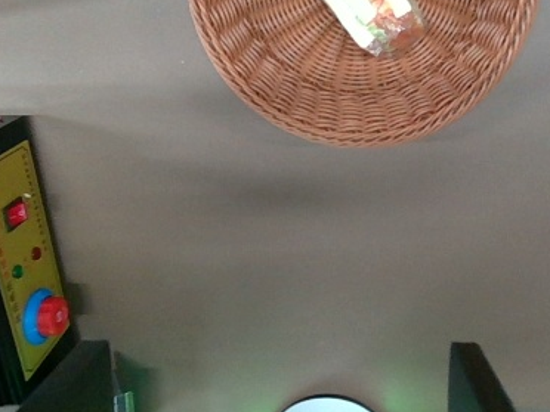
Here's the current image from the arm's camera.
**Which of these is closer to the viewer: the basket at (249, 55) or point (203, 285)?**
The basket at (249, 55).

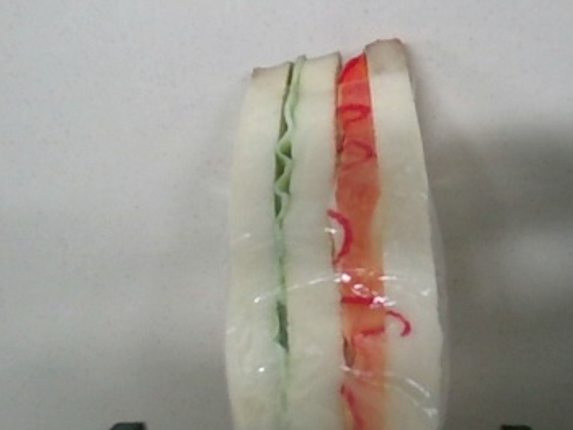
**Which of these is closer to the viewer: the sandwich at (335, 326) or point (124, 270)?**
The sandwich at (335, 326).

